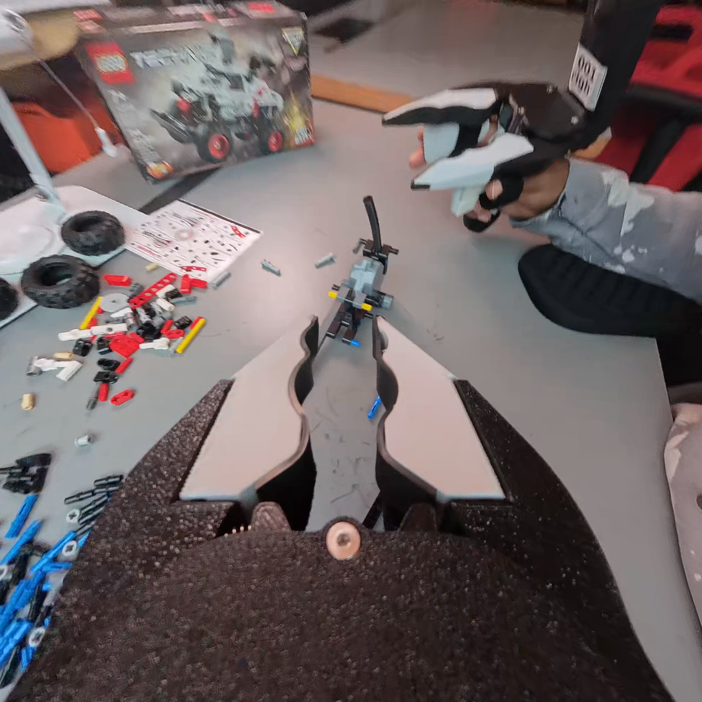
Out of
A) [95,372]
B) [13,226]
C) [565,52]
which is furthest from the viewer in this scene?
[565,52]

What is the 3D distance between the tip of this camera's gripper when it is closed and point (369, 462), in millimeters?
122

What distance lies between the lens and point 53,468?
0.208 metres

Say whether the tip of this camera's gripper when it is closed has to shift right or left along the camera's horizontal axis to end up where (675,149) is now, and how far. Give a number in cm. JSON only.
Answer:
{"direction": "right", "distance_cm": 76.1}

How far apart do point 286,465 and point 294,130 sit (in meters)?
0.545

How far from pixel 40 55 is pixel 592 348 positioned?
0.564m

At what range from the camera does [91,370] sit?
0.825 feet

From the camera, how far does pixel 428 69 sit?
63.8 centimetres

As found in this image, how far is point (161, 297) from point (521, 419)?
35.4 cm

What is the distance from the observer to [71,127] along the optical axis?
143.5 centimetres

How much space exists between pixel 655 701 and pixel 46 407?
341 mm

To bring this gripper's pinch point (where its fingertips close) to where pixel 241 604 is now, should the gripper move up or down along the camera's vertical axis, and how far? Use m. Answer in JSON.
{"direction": "down", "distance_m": 0.052}

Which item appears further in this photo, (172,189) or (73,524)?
(172,189)

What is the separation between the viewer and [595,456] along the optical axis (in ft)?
0.768

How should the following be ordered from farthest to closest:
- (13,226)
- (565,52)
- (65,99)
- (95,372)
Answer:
(65,99), (565,52), (13,226), (95,372)

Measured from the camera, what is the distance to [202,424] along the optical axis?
79 mm

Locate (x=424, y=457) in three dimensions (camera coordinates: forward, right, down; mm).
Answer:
(71, 18, 26)

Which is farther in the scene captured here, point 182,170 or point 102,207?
point 182,170

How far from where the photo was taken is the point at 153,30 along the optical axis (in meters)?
0.311

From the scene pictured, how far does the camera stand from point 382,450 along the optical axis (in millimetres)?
73

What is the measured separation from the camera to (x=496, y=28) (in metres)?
0.889

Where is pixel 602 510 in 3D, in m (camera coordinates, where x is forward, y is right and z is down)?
(0.212, 0.181, 0.115)

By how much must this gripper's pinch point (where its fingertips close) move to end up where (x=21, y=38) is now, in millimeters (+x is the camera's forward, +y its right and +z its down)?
(72, -252, -224)

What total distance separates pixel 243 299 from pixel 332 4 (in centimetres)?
216.0

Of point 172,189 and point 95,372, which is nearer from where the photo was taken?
point 95,372

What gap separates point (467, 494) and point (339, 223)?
1.239ft

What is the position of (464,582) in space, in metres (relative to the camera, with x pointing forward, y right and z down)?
(0.047, 0.018, 0.037)
